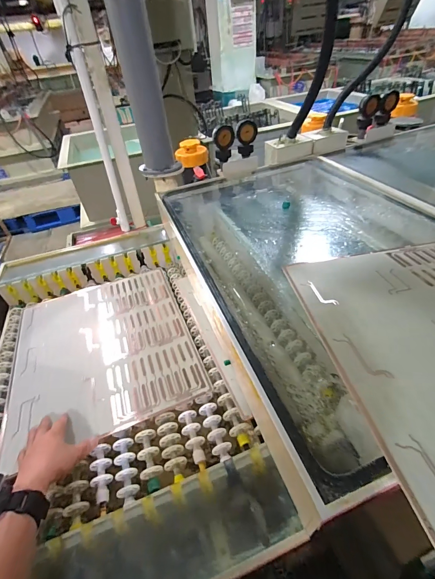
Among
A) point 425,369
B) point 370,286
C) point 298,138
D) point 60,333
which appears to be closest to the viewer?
point 425,369

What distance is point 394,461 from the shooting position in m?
0.280

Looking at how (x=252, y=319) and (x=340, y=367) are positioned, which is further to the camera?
(x=252, y=319)

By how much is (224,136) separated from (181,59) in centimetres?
109.5

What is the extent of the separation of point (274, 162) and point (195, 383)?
0.895m

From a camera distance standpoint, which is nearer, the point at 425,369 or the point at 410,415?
the point at 410,415

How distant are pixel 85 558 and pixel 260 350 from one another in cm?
42.9

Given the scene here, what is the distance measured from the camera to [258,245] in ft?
2.306

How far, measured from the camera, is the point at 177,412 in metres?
0.601

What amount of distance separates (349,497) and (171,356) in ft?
1.497

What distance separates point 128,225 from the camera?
1058 millimetres

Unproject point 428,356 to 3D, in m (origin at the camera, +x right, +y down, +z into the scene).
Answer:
(0.276, 0.088, 0.369)

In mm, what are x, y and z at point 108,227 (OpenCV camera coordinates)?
(-864, -495, 2232)

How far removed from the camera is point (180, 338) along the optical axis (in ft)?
2.368

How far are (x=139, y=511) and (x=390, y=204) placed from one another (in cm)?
89.9

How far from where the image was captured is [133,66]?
862mm

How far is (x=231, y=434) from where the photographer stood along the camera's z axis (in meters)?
0.568

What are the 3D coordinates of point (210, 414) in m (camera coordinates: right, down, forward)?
(-0.015, 0.263, 0.592)

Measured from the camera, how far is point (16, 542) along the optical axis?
35.4 centimetres

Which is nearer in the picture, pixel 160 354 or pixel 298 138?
pixel 160 354

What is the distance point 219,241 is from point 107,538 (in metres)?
0.794

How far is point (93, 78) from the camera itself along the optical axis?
2.528 feet

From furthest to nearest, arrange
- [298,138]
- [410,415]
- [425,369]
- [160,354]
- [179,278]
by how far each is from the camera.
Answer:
[298,138], [179,278], [160,354], [425,369], [410,415]
